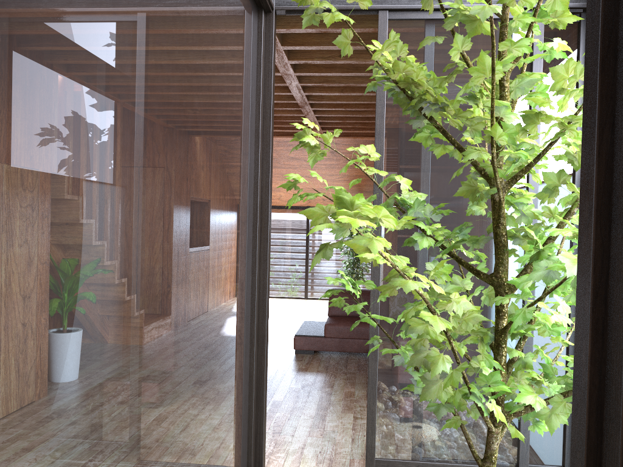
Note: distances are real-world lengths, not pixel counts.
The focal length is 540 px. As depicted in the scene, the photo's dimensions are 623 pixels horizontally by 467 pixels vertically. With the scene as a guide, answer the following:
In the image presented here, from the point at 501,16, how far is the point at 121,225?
1228 millimetres

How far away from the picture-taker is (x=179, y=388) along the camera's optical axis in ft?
5.36

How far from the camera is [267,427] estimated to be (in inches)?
129

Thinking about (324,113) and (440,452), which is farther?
(324,113)

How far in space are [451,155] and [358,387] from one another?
9.24 feet

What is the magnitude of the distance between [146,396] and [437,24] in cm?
211

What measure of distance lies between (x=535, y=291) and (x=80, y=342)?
7.08 feet

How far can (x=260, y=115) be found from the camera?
2581mm

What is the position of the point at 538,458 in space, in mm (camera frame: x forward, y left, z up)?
(2610, -1054, -1073)

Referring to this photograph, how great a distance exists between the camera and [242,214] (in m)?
2.38

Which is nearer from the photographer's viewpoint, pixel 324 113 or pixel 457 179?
pixel 457 179

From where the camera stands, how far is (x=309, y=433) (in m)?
3.21

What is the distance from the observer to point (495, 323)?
5.22 ft

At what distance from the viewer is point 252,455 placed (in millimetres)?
2622

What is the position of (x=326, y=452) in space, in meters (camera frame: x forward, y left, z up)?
(2.95, -0.03, -1.18)

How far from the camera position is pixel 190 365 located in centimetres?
173

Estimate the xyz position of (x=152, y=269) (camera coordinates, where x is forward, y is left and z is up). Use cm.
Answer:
(140, 44, -9)

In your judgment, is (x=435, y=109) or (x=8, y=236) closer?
(x=8, y=236)

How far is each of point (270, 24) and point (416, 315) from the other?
5.52 ft

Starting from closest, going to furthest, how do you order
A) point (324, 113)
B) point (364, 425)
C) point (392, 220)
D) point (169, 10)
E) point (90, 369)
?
point (392, 220) < point (90, 369) < point (169, 10) < point (364, 425) < point (324, 113)

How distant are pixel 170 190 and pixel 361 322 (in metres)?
3.89

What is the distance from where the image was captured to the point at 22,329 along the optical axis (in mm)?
877

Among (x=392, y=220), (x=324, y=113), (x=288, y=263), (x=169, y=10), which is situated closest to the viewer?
(x=392, y=220)
